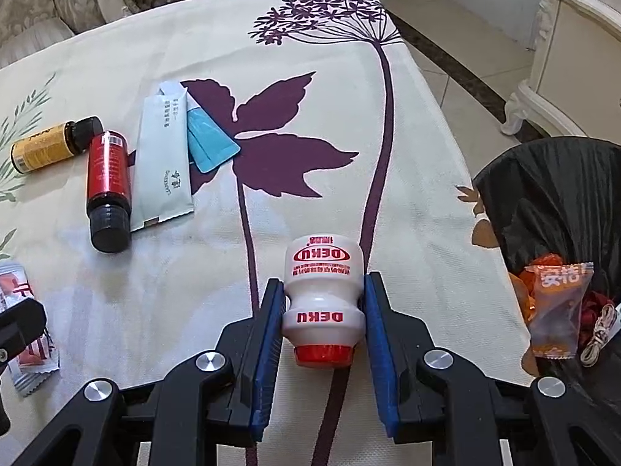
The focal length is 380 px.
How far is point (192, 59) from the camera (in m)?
0.265
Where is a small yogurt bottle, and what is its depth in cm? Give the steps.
Location: (323, 267)
Edges: (323, 235), (323, 368)
Span in the image = 368 - 235 = 133 px
Actual span ≈ 4.0 cm
Distance from the camera = focal length × actual span / span in the image = 380 × 4.0 / 133 = 11.4 cm
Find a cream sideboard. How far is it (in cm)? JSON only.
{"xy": [619, 76], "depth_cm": 59.6}
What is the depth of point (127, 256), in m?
0.159
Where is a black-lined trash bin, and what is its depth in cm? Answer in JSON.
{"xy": [579, 198], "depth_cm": 27.3}
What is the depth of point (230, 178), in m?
0.179
